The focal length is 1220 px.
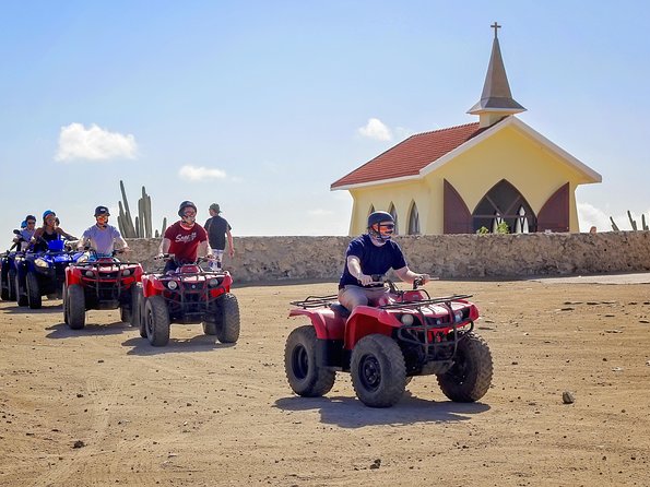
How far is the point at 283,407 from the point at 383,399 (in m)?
0.99

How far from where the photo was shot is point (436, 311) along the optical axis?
34.5ft

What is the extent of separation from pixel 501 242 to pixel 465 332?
18989mm

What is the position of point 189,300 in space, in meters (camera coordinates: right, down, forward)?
(-1.80, 0.76, 16.18)

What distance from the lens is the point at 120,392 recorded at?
1173cm

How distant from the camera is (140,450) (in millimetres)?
8775

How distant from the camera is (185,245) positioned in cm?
1679

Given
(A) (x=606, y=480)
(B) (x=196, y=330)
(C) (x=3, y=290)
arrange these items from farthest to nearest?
1. (C) (x=3, y=290)
2. (B) (x=196, y=330)
3. (A) (x=606, y=480)

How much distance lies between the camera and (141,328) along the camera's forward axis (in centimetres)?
1671

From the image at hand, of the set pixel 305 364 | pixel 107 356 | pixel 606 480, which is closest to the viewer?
pixel 606 480

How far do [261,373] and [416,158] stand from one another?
2784cm

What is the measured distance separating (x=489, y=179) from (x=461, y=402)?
2906 centimetres

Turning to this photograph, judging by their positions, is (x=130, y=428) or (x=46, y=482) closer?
(x=46, y=482)

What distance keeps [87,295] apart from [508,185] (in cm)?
2383

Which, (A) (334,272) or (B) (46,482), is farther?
(A) (334,272)

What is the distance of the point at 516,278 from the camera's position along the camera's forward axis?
28111 millimetres

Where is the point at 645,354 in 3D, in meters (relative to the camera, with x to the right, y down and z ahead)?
(3.66, 1.27, 13.97)

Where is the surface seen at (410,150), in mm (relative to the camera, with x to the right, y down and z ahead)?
(2986, -3274, 42785)

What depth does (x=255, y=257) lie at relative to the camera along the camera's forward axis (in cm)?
2975

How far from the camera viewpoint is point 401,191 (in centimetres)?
4097

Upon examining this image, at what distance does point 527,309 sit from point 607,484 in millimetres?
12457

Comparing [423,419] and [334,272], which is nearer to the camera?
[423,419]

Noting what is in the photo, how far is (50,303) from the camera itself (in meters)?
24.9
